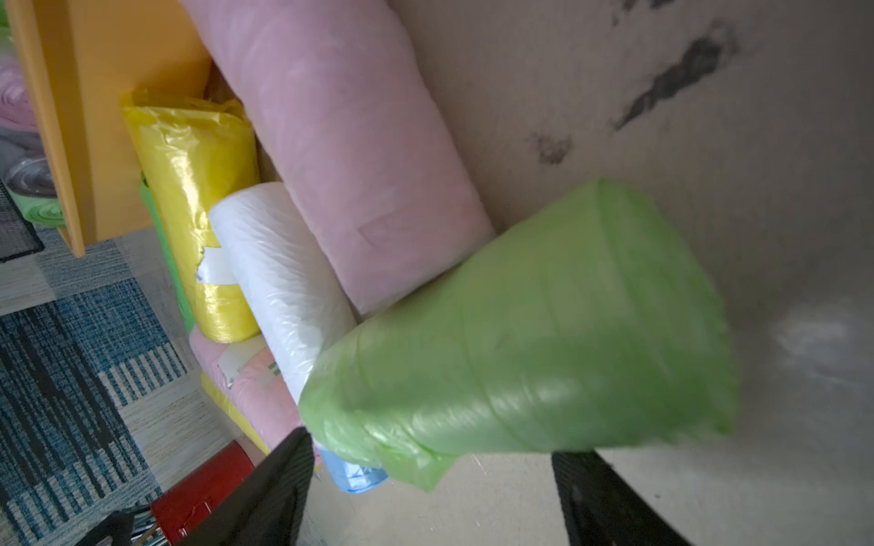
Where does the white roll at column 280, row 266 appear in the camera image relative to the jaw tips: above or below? The white roll at column 280, row 266 appears above the jaw tips in the camera image.
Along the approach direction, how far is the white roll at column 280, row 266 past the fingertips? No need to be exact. That'd be 7 cm.
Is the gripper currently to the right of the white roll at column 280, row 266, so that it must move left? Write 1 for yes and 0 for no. 1
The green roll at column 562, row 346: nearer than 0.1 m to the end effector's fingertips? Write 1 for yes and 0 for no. 1
